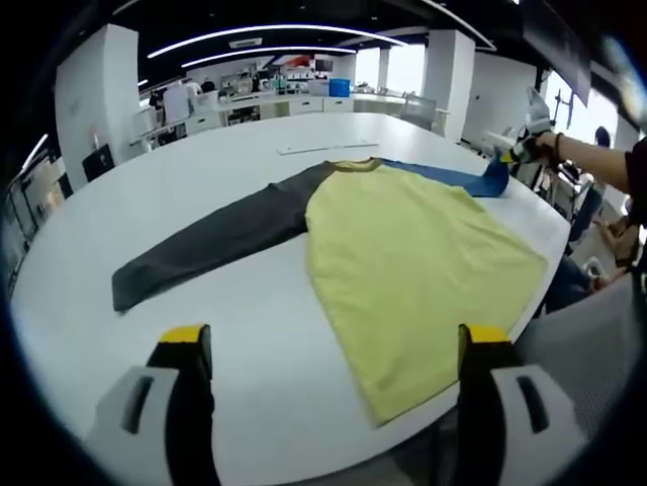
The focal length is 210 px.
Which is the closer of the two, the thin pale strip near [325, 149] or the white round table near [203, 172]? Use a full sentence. Comparing how far the thin pale strip near [325, 149] and the white round table near [203, 172] are from the camera, the nearer is the white round table.
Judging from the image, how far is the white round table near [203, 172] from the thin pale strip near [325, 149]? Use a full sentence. As the crow flies, the white round table near [203, 172] to the thin pale strip near [325, 149] is 32.7 centimetres.
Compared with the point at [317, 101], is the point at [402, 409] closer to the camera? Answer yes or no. yes
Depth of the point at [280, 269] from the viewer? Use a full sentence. Seen from the camera, the point at [280, 269] lies at a depth of 23.5 centimetres.
